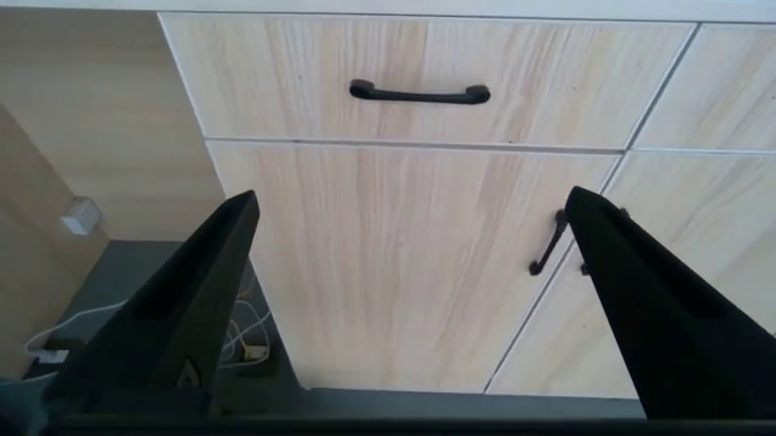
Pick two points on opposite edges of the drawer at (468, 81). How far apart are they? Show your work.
Physical span ≈ 45.7 cm
Edges: (182, 75), (655, 86)
Apparent span = √((655 − 182)² + (86 − 75)²) = 473 px
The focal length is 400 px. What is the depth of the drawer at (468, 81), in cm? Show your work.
Distance from the camera = focal length × physical span / apparent span = 400 × 45.7 / 473 = 38.6 cm
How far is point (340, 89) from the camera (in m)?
0.380
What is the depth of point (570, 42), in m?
0.353
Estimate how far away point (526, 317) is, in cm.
77.1
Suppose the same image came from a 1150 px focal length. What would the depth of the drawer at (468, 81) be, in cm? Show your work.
Distance from the camera = focal length × physical span / apparent span = 1150 × 45.7 / 473 = 111.1 cm
